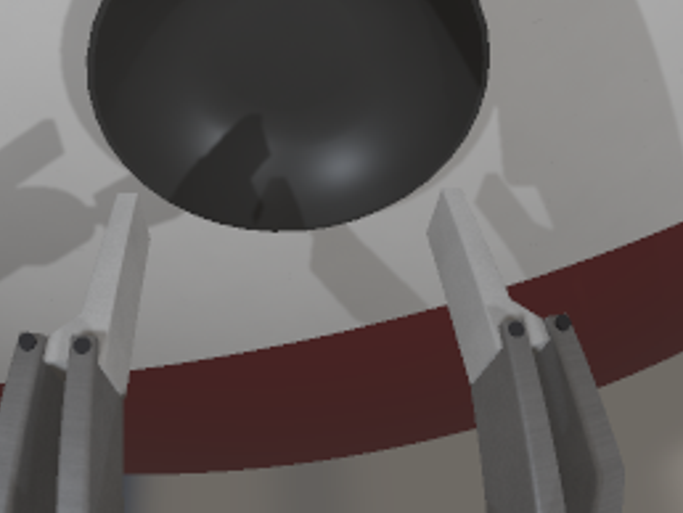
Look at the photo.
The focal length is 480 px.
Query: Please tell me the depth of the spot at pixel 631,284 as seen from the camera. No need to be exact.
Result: roughly 242 cm
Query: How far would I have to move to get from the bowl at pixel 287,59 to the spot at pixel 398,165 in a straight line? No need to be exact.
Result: roughly 8 cm
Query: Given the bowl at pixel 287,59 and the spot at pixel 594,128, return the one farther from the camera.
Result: the spot at pixel 594,128
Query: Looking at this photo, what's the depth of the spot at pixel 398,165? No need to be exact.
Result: roughly 24 cm
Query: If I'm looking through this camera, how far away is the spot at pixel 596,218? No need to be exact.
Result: roughly 36 cm
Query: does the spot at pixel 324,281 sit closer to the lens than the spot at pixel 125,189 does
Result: nope
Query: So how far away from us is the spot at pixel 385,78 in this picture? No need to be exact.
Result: roughly 23 cm
